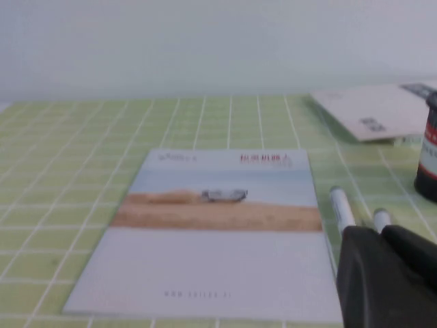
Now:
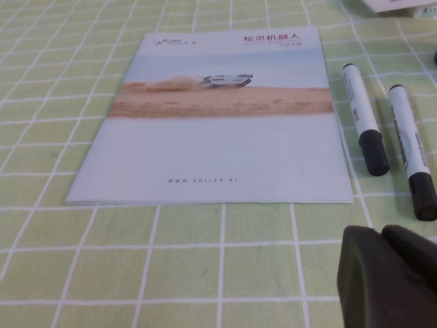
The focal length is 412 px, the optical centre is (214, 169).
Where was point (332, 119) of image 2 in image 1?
[321, 237]
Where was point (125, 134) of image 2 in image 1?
[125, 244]
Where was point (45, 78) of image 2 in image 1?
[54, 186]
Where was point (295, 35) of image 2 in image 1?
[286, 157]
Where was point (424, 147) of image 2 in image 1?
hidden
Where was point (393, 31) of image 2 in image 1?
[375, 157]
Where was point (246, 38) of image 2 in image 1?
[242, 157]
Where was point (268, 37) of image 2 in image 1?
[262, 157]
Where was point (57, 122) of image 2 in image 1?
[60, 229]
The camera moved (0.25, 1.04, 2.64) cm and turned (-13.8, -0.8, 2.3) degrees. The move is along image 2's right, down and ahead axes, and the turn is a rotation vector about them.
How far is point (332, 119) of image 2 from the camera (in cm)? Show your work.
In image 1: (321, 237)
Lens distortion: small
With the camera's turn undone = (321, 237) rotated by (13.8, 0.8, -2.3) degrees = (327, 133)
Shift in y = 133 - 119 = 14 px
Pixels from centre = 133 - 169 = -36 px
Depth = (focal length * move down - pixels from centre * move ahead) / shift = (412 * 1.04 - (-36) * 2.64) / 14 = (428.48 - (-95.04)) / 14 = 523.52 / 14 = 37.4 cm
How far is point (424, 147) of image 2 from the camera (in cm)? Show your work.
In image 1: hidden, so can't triangulate
Estimated depth ≈ 32.4 cm
